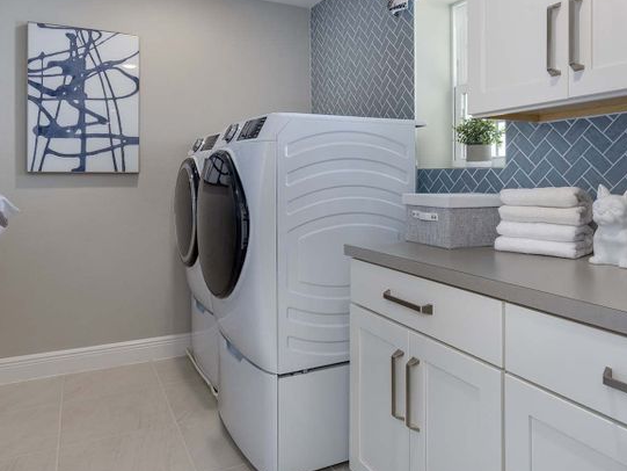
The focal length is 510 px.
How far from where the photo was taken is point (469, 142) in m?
2.07

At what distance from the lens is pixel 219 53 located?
330 centimetres

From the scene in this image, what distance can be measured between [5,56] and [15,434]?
195 centimetres

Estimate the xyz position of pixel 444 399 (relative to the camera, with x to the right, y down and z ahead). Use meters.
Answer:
(0.33, 0.41, 1.28)

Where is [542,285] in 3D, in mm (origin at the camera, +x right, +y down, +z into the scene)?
(471, 103, 1030)

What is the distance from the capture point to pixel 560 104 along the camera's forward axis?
4.72 feet

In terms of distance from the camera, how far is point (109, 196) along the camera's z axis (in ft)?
10.1

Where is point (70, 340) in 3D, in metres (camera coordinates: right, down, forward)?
(-1.41, 0.61, 3.05)

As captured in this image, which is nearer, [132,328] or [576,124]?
[576,124]

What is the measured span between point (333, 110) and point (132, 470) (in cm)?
223

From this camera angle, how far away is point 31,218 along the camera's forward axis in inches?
115

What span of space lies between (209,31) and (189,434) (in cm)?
237

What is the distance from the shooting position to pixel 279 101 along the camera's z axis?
3.47m

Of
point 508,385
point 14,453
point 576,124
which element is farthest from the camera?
point 14,453

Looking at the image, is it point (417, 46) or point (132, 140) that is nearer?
point (417, 46)

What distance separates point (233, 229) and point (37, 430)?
140cm

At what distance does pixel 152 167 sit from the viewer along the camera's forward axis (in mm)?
3168

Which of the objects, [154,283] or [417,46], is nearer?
[417,46]

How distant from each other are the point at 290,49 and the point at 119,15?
1.06 meters

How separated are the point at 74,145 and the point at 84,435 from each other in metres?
1.56

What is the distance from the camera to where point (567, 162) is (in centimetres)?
166

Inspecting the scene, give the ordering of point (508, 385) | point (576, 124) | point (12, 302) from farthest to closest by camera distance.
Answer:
point (12, 302) > point (576, 124) > point (508, 385)

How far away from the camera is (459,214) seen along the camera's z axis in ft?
5.40
